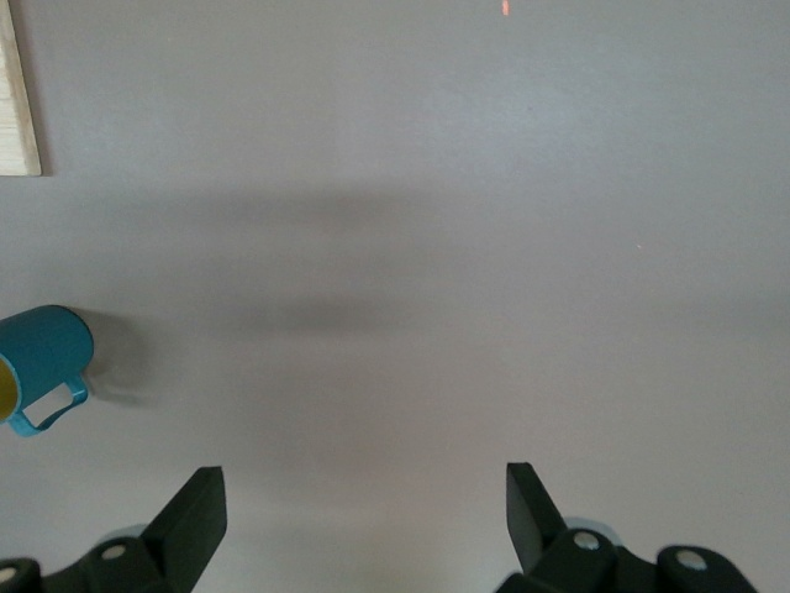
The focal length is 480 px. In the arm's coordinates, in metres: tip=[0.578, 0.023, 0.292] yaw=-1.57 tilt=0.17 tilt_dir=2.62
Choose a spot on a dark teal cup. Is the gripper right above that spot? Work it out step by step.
Dark teal cup: at (45, 340)
Going straight down, the gripper lands at: (410, 279)
Gap right in the image ≈ -0.332 m
Gap up in the image ≈ -0.047 m
Image right, in the arm's axes = (cos(yaw), sin(yaw)) = (cos(-1.57), sin(-1.57)) = (0.001, -1.000)
Image up, in the arm's axes = (-sin(yaw), cos(yaw)) = (1.000, 0.001)
Move = gap right · image right + gap up · image up = -0.332 · (0.001, -1.000) + (-0.047) · (1.000, 0.001) = (-0.047, 0.332) m
Target = tip + move = (0.578, 0.023) + (-0.047, 0.332) = (0.531, 0.355) m
Distance to move = √((-0.047)² + 0.332²) = 0.335 m
Lined up (within 0.02 m)? 0.335 ≥ 0.02, so no
